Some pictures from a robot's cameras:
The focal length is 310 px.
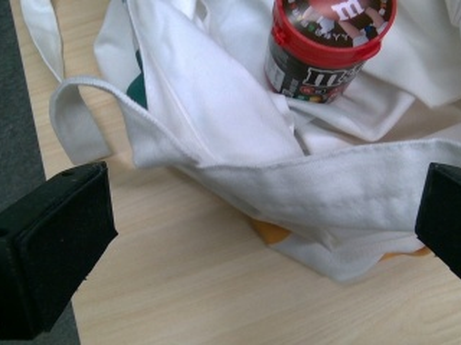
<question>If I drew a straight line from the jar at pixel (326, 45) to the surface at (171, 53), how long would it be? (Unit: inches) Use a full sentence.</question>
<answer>The jar at pixel (326, 45) and the surface at (171, 53) are 3.4 inches apart.</answer>
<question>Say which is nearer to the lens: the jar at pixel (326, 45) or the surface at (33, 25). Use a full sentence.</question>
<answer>In the comparison between the jar at pixel (326, 45) and the surface at (33, 25), the closer to the camera is the jar at pixel (326, 45).</answer>
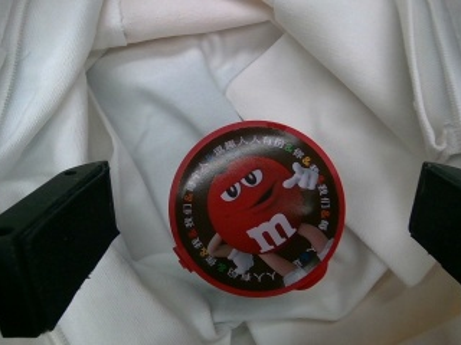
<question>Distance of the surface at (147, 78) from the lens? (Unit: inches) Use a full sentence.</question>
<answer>The camera is separated from the surface at (147, 78) by 7.7 inches.</answer>
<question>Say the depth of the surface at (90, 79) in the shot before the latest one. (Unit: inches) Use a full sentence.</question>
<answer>Seen from the camera, the surface at (90, 79) in the shot before the latest one lies at a depth of 5.4 inches.</answer>
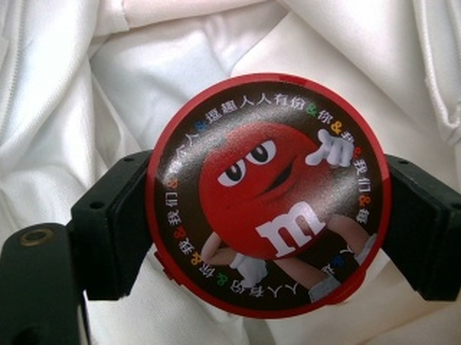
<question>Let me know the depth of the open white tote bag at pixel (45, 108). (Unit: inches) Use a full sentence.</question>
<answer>The open white tote bag at pixel (45, 108) lies at roughly 5.9 inches from the camera.</answer>
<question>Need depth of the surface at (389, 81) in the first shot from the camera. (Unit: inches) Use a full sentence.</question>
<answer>The surface at (389, 81) in the first shot lies at roughly 8.2 inches from the camera.</answer>
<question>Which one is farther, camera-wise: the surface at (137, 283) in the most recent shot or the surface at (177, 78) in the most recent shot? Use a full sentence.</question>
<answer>Checking the surface at (137, 283) in the most recent shot against the surface at (177, 78) in the most recent shot, the farther from the camera turns out to be the surface at (177, 78) in the most recent shot.</answer>
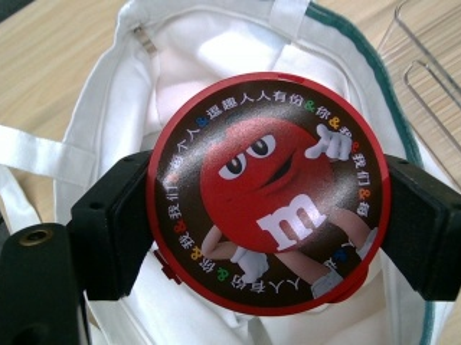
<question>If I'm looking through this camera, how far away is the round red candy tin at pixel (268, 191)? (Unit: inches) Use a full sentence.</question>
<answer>The round red candy tin at pixel (268, 191) is at a depth of 3.3 inches.</answer>
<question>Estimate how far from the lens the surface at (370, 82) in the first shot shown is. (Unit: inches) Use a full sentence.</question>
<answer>The surface at (370, 82) in the first shot shown appears at a camera distance of 8.8 inches.</answer>
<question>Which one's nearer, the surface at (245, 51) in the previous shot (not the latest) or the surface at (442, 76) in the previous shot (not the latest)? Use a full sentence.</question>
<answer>Comparing how far the surface at (245, 51) in the previous shot (not the latest) and the surface at (442, 76) in the previous shot (not the latest) are from the camera, the nearer is the surface at (442, 76) in the previous shot (not the latest).</answer>
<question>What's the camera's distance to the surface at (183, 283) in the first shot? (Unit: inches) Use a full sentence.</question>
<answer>Judging by eye, the surface at (183, 283) in the first shot is 8.2 inches from the camera.</answer>
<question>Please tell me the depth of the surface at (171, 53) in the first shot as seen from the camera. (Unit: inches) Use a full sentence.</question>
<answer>The camera sees the surface at (171, 53) in the first shot at a depth of 7.2 inches.</answer>
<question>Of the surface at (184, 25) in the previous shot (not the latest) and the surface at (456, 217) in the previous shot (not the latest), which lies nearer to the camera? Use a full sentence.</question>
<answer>Comparing the surface at (184, 25) in the previous shot (not the latest) with the surface at (456, 217) in the previous shot (not the latest), the nearer to the camera is the surface at (456, 217) in the previous shot (not the latest).</answer>
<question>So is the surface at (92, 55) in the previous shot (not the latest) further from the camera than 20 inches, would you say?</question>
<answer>No</answer>
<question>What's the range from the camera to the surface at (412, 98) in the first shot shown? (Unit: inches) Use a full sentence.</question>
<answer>The range from the camera to the surface at (412, 98) in the first shot shown is 7.7 inches.</answer>
